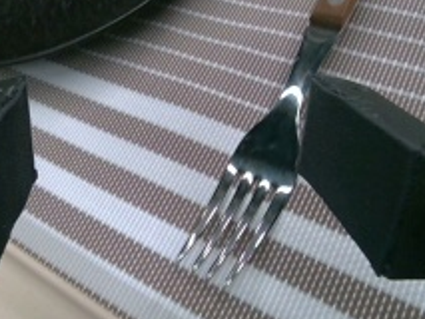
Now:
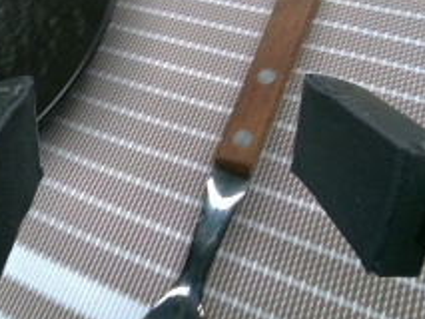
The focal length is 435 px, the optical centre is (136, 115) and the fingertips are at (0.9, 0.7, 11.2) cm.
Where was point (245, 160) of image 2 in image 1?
[338, 14]
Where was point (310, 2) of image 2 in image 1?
out of view
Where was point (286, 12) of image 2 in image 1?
out of view
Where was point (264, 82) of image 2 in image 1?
out of view
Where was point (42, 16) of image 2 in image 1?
out of view
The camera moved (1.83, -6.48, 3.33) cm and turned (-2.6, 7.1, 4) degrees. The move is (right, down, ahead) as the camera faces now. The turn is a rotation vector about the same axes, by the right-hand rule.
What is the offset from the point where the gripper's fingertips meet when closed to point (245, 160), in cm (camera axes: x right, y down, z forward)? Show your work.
Same point in image 1: (338, 14)
Lens distortion: small
Without the rotation = (338, 14) rotated by (2.6, -7.1, -4) degrees = (270, -13)
Shift in y = -13 - 160 = -173 px
Pixels from centre = -13 - 115 = -128 px
Depth = (focal length * move down - pixels from centre * move ahead) / shift = (435 * (-6.48) - (-128) * 3.33) / (-173) = (-2818.8 - (-426.24)) / (-173) = -2392.56 / (-173) = 13.8 cm
Right of the camera = (x - centre x) * depth / focal length = (245 - 136) * 13.8 / 435 = 3.5 cm
Down from the camera = (y - centre y) * depth / focal length = (160 - 115) * 13.8 / 435 = 1.4 cm
From the fingertips = (right, down, depth) - fingertips = (3.5, 1.4, 13.8) - (0.9, 0.7, 11.2) = (2.6, 0.7, 2.6) cm
Between the fingers? no
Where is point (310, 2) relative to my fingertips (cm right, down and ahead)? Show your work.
Same point in image 1: out of view, so can't triangulate
Estimated depth: about 16.8 cm
Right of the camera = (x - centre x) * depth / focal length = (310 - 136) * 16.8 / 435 = 6.7 cm
Down from the camera = (y - centre y) * depth / focal length = (2 - 115) * 16.8 / 435 = -4.4 cm
From the fingertips = (right, down, depth) - fingertips = (6.7, -4.4, 16.8) - (0.9, 0.7, 11.2) = (5.8, -5.1, 5.6) cm
Between the fingers? no
